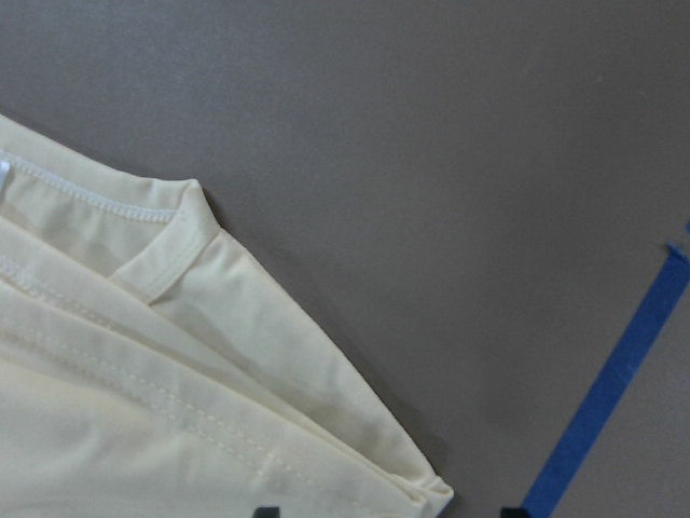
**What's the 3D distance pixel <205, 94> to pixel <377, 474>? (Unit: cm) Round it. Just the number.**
16

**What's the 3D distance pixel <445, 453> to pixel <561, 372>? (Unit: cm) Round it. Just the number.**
5

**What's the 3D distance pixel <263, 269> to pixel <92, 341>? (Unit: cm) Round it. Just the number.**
7

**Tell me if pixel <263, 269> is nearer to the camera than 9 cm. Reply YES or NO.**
NO

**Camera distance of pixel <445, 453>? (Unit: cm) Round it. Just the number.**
18

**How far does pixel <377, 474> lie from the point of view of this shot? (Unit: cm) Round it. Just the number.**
17

